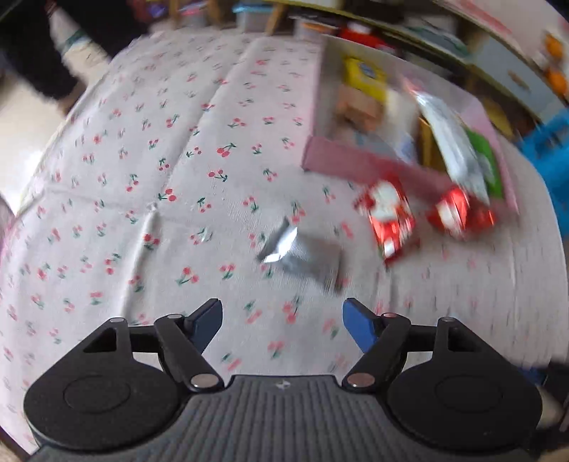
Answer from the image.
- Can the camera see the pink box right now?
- yep
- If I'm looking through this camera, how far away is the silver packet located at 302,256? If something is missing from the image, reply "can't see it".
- 18.6 centimeters
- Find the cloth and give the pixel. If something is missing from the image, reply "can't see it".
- 142,160
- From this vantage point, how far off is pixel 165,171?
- 19.7 centimeters
